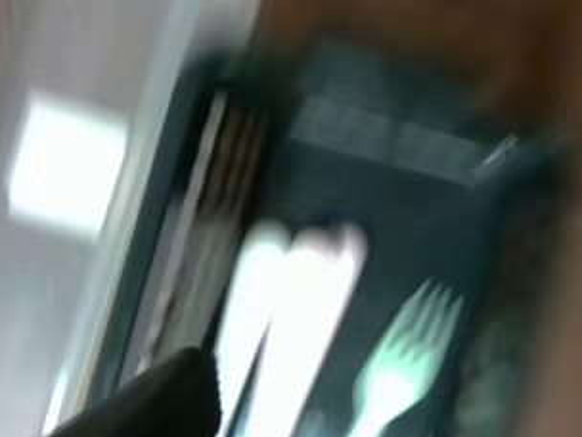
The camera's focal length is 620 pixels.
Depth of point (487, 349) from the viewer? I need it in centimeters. 26.8 cm.
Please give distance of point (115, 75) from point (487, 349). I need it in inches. 8.2 in.
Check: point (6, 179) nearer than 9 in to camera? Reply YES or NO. NO.
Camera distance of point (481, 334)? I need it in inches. 10.5 in.
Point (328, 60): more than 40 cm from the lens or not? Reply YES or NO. NO.
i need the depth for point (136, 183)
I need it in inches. 11.8 in.
